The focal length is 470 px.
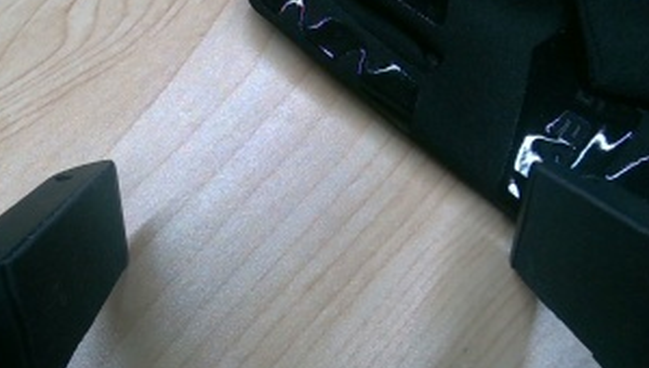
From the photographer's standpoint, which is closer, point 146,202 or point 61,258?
point 61,258

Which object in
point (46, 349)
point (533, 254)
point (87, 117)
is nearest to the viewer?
point (46, 349)

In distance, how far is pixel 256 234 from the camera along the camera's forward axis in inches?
4.00

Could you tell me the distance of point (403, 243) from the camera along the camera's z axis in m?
0.104

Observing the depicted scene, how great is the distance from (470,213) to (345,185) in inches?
1.13

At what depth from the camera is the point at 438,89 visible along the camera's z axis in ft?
0.363

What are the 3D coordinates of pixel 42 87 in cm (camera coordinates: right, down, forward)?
(-7.1, -2.4, 11.4)

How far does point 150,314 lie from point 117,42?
0.074 m

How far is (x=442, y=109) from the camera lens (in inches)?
4.35

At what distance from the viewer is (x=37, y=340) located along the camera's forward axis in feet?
0.197

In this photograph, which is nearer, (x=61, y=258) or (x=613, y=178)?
(x=61, y=258)

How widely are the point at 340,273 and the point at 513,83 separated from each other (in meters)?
0.053

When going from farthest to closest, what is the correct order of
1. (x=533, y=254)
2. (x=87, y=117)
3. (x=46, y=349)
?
(x=87, y=117)
(x=533, y=254)
(x=46, y=349)

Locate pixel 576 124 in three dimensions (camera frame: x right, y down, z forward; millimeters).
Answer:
(51, -12, 100)

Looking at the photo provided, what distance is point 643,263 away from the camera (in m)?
0.067

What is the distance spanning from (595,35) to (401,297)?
0.069 m

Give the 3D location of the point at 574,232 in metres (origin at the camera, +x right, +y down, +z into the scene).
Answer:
(0.040, 0.008, 0.079)

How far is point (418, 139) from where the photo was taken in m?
0.113

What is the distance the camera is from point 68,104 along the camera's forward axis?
112 millimetres

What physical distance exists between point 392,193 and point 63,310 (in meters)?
0.071

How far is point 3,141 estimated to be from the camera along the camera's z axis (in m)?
0.106

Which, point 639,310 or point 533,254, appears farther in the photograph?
point 533,254

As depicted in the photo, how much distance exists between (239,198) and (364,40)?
0.049 meters
